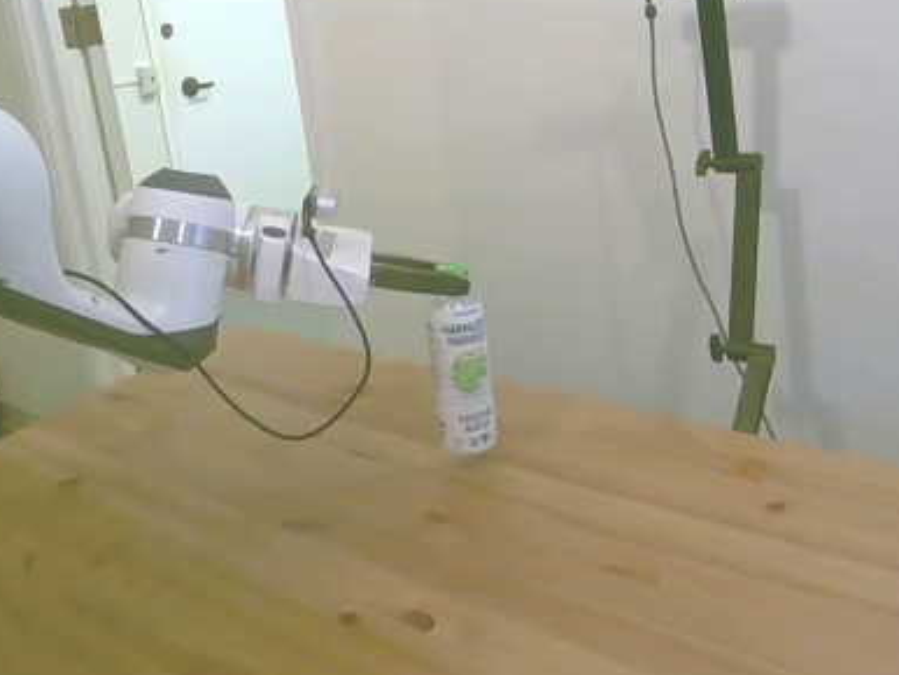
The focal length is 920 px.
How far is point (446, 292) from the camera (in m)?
0.91
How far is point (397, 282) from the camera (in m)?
0.90
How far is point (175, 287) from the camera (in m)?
0.78
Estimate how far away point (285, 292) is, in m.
0.85
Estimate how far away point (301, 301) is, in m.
0.83
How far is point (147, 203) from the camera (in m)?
0.80
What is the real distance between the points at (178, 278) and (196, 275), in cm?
1.6
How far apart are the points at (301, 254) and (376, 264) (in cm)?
9.2
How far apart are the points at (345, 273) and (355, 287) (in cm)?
1.5
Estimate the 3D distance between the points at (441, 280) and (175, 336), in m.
0.27
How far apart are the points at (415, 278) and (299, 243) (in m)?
0.12
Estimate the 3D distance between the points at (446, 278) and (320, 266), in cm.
14.3
